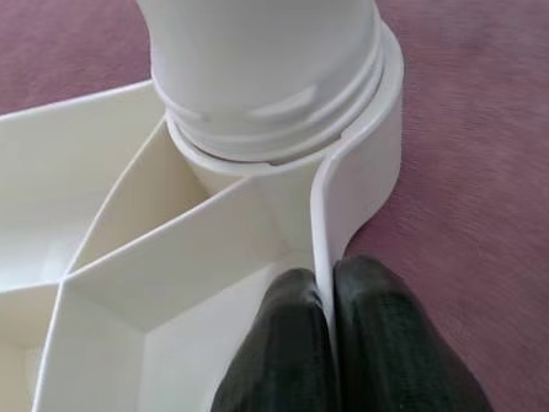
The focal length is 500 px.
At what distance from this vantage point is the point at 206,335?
0.150 metres

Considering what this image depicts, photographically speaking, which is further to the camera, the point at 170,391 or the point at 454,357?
the point at 170,391

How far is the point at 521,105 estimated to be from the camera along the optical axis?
15.3 cm

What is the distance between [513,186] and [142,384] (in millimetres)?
122

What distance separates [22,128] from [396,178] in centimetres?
13.2

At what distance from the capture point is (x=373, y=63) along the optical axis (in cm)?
11.8

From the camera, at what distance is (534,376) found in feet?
0.367

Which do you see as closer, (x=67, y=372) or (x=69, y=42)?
(x=67, y=372)

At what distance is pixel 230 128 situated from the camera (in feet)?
0.390

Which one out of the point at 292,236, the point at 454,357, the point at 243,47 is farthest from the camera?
the point at 292,236

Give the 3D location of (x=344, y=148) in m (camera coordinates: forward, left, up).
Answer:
(0.115, -0.016, 0.013)

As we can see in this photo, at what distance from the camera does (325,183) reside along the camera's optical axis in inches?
4.36

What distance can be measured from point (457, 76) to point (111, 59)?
16.7 cm

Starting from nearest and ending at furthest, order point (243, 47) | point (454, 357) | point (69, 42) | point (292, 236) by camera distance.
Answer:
point (454, 357) < point (243, 47) < point (292, 236) < point (69, 42)

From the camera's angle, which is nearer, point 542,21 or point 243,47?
point 243,47

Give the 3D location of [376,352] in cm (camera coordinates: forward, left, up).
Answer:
(6.4, -1.3, -1.9)

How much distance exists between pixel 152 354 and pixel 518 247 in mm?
109

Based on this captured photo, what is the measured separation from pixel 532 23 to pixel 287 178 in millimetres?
110

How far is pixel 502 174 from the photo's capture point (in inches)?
5.60

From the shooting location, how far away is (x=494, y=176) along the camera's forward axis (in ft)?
0.468

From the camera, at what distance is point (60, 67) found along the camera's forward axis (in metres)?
0.266

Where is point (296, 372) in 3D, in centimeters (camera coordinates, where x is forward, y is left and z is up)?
(6.1, -0.3, -2.0)
